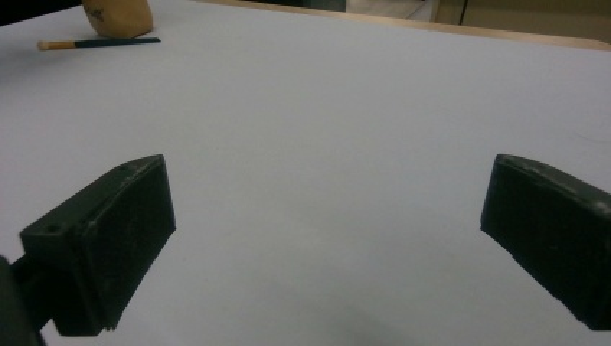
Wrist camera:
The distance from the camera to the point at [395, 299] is 13.9 cm.
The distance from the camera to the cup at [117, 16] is 39.8 cm.
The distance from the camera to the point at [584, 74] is 28.2 cm.
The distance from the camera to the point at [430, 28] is 44.6 cm.
